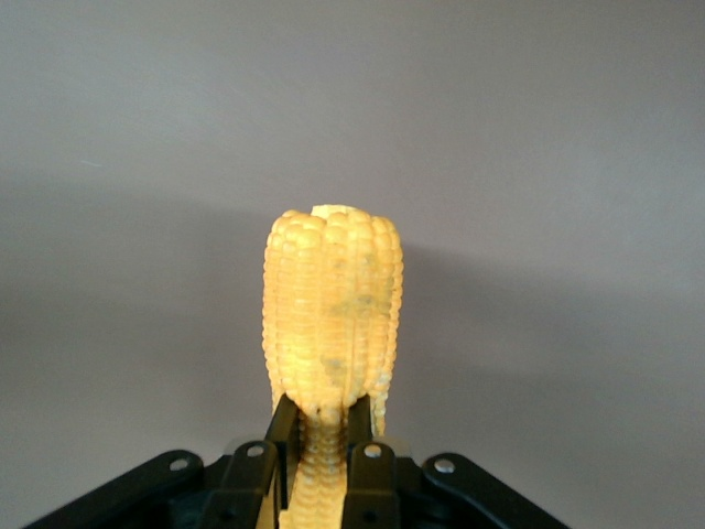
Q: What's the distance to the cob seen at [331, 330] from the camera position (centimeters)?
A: Roughly 14.0 centimeters.
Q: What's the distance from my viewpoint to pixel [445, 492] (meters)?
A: Pixel [445, 492] sits about 0.102 meters away.
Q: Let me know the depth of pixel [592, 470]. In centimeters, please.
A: The camera is 29.0 centimeters from pixel [592, 470].
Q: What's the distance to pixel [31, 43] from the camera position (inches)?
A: I'd say 9.8 inches.
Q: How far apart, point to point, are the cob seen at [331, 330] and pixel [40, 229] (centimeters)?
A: They're about 23.4 centimeters apart.
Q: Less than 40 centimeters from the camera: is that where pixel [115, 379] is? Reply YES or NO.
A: YES
